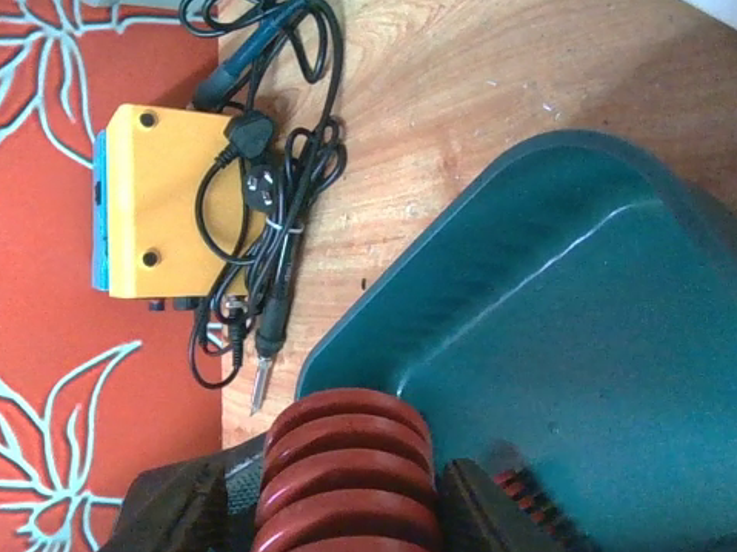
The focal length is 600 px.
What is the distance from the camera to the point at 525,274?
0.287 m

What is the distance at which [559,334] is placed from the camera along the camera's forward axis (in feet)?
0.900

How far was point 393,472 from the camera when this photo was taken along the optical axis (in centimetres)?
8.8

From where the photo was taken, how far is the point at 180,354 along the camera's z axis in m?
0.621

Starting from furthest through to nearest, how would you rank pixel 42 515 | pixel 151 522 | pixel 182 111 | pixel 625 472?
pixel 42 515
pixel 182 111
pixel 625 472
pixel 151 522

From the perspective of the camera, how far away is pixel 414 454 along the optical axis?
0.307ft

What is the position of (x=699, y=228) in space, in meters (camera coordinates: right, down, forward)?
(0.087, -0.013, 0.163)

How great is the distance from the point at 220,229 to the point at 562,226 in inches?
11.42

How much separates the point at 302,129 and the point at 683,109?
0.831ft

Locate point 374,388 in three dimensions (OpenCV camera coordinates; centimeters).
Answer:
(0.3, 6.8, 36.3)

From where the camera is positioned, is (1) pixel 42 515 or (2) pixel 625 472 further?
(1) pixel 42 515

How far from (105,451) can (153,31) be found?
43.4 centimetres

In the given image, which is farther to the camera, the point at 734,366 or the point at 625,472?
the point at 625,472

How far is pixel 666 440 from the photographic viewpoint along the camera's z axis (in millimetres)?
235

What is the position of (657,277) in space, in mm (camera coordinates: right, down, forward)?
(112, 1, 239)

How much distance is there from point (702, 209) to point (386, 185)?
0.226 m

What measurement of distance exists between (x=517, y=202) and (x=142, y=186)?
12.00 inches

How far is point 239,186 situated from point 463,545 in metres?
0.429

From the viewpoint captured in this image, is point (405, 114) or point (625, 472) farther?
point (405, 114)

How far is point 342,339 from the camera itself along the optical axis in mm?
311

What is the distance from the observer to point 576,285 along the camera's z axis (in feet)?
0.878

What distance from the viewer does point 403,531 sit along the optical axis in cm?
8.2

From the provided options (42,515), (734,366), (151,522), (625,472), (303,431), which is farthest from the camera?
(42,515)
